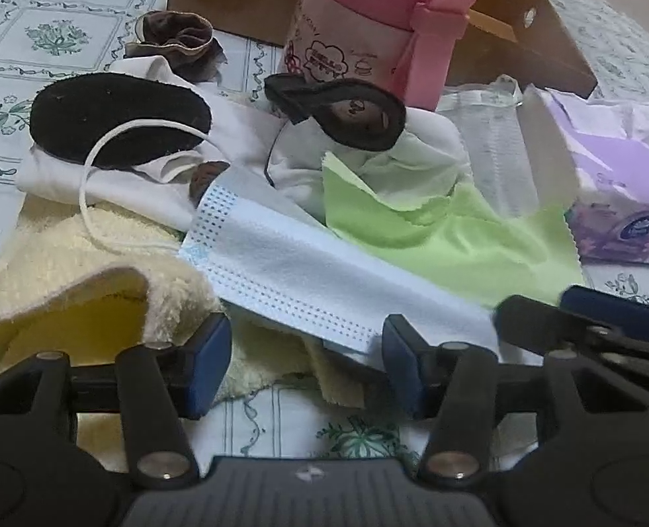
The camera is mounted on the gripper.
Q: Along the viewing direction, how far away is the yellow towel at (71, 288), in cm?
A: approx. 13.3 cm
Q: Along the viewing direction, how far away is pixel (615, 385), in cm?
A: approx. 8.1 cm
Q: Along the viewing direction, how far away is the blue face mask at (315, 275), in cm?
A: approx. 17.5 cm
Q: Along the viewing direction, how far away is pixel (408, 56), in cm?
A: approx. 20.5 cm
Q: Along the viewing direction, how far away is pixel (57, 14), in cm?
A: approx. 29.6 cm
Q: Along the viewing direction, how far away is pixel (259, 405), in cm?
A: approx. 19.6 cm
